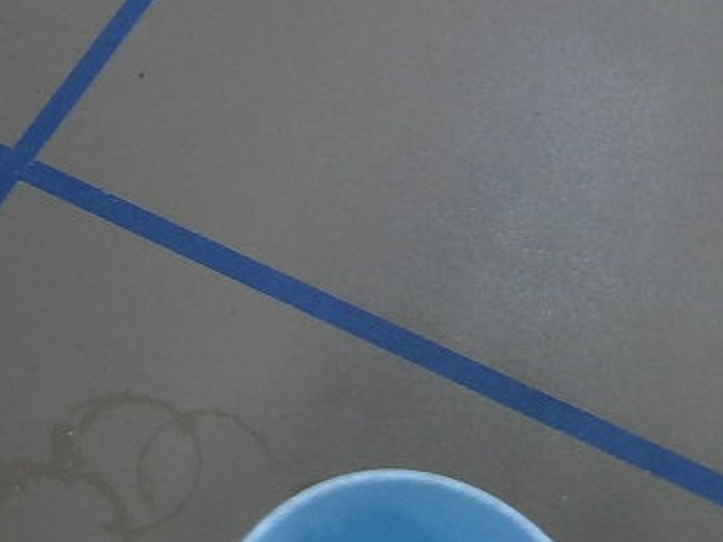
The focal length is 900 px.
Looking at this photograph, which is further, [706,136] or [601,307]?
[706,136]

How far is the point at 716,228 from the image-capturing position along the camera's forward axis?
0.341 metres

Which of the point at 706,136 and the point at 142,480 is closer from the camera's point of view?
the point at 142,480

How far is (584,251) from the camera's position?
33.3 cm

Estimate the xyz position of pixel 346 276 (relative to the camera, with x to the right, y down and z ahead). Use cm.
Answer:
(-0.5, 0.2, 32.3)

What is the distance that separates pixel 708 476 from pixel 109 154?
241 millimetres

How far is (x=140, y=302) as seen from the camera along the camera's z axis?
314mm

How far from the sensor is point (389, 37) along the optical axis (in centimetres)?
36.7

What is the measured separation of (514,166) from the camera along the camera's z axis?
13.63 inches

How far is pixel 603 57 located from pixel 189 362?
20.7 centimetres

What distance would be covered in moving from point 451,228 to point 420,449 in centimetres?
8.4

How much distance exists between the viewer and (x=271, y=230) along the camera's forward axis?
32.9cm

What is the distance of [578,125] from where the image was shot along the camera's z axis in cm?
35.5

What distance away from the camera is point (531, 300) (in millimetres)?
324

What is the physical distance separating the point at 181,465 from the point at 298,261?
83 millimetres

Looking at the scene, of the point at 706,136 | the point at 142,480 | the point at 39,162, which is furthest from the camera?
the point at 706,136

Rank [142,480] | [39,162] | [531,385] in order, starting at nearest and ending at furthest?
1. [142,480]
2. [531,385]
3. [39,162]

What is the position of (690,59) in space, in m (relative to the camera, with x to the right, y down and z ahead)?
(0.134, -0.087, 0.372)

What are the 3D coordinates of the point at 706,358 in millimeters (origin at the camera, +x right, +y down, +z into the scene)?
(120, 31, 319)

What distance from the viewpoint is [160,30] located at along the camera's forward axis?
362 millimetres

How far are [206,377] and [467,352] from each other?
0.297 ft

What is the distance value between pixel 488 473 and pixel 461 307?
59mm
